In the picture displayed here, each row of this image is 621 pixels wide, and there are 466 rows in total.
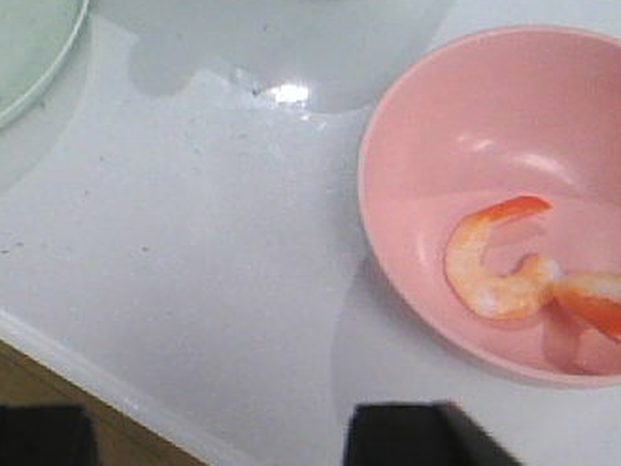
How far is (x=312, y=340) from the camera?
361 millimetres

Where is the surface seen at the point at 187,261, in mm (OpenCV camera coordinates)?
(-49, 11, 369)

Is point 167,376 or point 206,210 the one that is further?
point 206,210

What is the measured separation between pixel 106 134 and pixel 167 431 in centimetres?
12.9

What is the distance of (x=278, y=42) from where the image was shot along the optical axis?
417 mm

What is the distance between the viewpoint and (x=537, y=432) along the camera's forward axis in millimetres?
353

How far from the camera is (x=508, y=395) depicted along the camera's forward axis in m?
0.358

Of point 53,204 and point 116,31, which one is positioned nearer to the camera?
point 53,204

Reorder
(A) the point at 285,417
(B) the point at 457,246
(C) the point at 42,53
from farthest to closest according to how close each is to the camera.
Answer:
(C) the point at 42,53 > (B) the point at 457,246 > (A) the point at 285,417

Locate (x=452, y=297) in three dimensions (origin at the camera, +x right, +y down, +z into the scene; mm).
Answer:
(53, 24, 363)

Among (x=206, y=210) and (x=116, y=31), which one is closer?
(x=206, y=210)

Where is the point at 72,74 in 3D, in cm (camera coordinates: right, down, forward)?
(-10.5, -7.0, 40.0)

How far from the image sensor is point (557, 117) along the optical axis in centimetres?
37.5

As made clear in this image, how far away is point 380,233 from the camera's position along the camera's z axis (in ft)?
1.095

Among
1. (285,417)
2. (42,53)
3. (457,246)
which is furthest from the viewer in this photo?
(42,53)

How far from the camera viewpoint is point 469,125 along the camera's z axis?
373 mm

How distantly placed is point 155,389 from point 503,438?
0.128 metres

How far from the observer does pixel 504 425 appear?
13.90 inches

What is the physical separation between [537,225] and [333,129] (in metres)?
0.091

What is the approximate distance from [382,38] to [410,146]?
0.273ft

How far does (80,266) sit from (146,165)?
53 mm

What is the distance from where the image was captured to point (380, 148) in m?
0.340

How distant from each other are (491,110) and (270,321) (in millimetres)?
119
